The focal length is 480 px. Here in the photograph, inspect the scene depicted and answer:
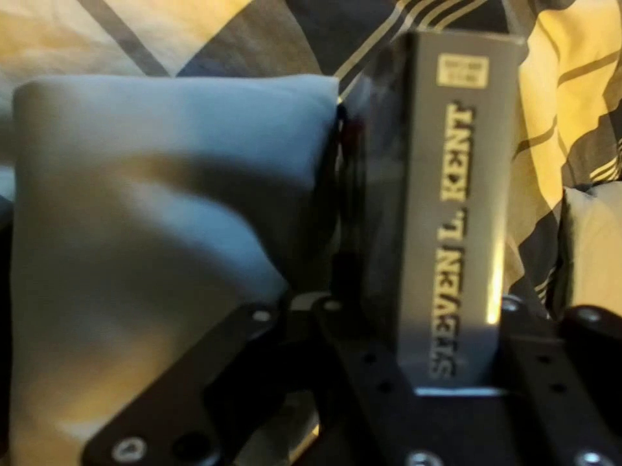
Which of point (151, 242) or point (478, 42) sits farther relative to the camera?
point (151, 242)

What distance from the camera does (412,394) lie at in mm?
86

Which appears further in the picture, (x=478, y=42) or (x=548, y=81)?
(x=548, y=81)

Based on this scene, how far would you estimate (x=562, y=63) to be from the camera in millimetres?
437

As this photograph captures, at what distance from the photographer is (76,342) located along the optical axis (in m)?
0.15

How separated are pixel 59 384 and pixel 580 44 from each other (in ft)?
1.57

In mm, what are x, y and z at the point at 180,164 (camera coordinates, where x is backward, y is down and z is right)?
(-153, -22, -42)

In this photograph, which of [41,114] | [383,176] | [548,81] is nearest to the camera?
[383,176]

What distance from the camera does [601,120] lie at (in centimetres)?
50.7

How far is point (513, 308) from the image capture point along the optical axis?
4.95 inches

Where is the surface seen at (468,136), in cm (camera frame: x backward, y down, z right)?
(-10.1, -2.0, 3.3)

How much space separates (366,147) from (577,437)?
0.284ft

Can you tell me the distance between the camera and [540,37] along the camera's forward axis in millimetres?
402

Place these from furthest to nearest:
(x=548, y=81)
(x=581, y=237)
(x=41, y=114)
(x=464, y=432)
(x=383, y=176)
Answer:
1. (x=581, y=237)
2. (x=548, y=81)
3. (x=41, y=114)
4. (x=383, y=176)
5. (x=464, y=432)

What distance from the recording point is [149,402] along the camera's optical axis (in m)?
0.09

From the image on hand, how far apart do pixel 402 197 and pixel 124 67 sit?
144 millimetres

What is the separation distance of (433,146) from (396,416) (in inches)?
2.14

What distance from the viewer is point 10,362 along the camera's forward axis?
182mm

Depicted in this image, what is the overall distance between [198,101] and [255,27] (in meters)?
0.09

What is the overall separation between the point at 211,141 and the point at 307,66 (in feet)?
0.39

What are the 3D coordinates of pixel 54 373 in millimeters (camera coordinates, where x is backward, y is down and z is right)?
(-154, 46, -84)

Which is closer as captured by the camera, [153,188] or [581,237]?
[153,188]

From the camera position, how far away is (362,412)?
0.08 m
